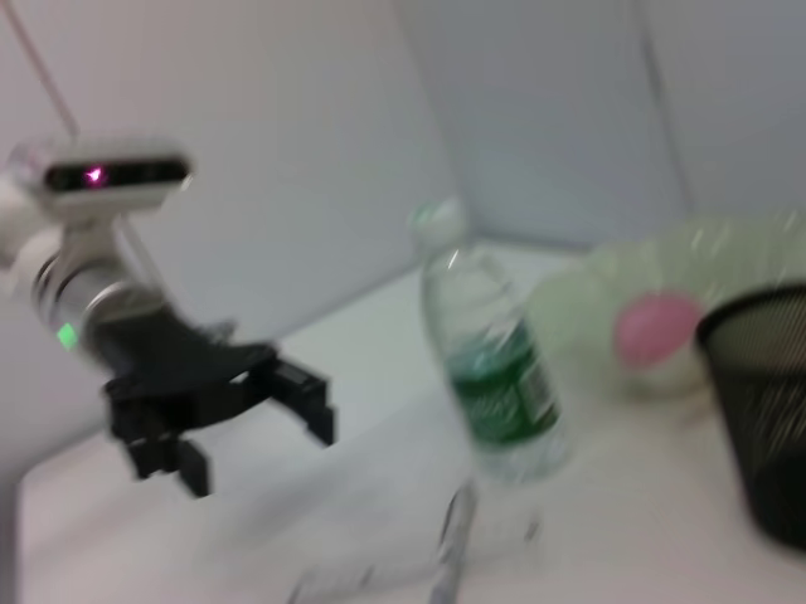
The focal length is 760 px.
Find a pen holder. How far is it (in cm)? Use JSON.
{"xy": [762, 403], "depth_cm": 31.0}
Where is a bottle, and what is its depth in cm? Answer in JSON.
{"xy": [491, 365], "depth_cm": 43.4}
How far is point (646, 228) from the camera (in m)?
0.704
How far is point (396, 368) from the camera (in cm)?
70.1
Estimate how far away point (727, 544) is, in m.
0.364
